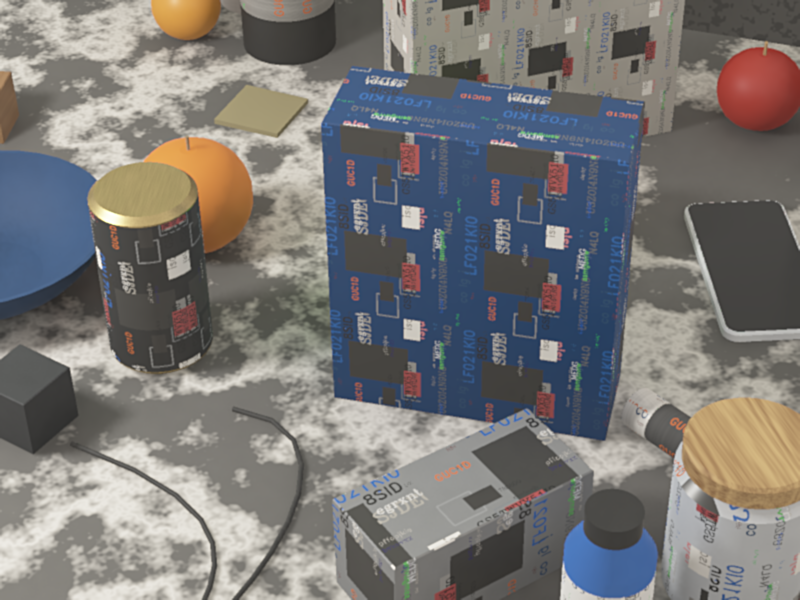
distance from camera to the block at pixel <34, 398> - 39.6 in
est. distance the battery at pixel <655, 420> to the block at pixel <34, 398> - 14.4 in
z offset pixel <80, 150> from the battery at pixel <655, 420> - 10.7 in
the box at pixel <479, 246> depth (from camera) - 37.8 in
